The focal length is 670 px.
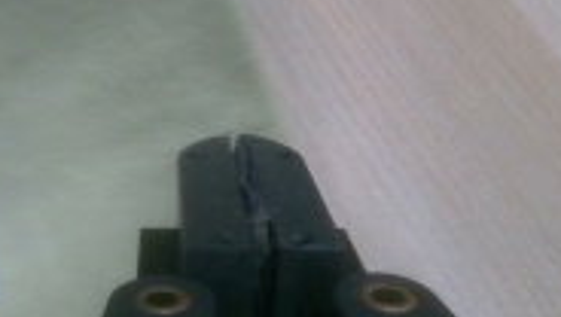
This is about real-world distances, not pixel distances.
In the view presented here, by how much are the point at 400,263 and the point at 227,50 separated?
5.0 centimetres

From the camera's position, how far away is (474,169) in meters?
0.135

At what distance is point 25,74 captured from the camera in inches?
4.66

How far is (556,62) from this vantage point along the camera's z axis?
0.488 feet

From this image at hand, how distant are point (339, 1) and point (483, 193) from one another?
0.167ft

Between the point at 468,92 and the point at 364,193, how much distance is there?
32 millimetres

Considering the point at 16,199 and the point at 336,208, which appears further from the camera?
the point at 336,208

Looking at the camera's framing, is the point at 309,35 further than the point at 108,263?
Yes

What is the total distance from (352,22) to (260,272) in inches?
3.44

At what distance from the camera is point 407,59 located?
0.476 ft

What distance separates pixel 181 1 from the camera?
0.128 metres

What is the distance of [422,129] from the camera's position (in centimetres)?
13.8

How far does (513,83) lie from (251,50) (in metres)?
0.056

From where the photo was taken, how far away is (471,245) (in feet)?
0.421

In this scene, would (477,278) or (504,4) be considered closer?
(477,278)

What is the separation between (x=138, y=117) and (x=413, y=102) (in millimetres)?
58

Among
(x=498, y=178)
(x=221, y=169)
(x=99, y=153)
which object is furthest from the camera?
(x=498, y=178)

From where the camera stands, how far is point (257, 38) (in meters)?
0.142

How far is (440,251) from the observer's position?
127 millimetres

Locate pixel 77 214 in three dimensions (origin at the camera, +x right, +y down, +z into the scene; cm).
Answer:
(-3.2, 0.9, 10.3)

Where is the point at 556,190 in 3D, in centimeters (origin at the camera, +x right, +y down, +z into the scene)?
(5.1, 0.6, 13.6)

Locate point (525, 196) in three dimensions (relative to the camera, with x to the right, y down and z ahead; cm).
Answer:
(4.5, 0.7, 13.4)

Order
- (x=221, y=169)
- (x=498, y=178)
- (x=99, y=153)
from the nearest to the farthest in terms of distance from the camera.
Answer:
(x=221, y=169)
(x=99, y=153)
(x=498, y=178)
